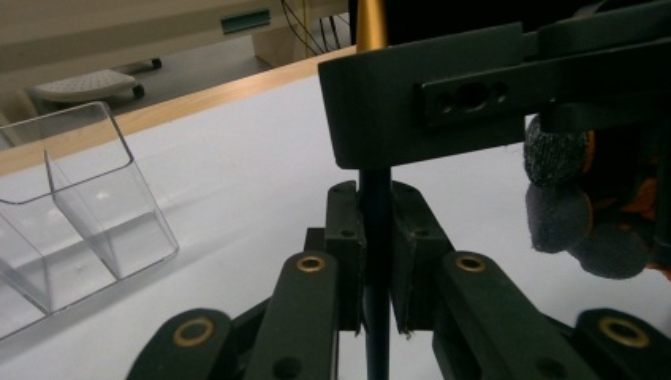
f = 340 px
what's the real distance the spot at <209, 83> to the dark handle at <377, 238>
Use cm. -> Roughly 191 centimeters.
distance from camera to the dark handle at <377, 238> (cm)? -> Roughly 9 centimeters.
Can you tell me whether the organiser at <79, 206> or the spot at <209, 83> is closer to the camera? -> The organiser at <79, 206>.
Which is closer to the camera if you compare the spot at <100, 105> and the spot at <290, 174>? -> The spot at <100, 105>.
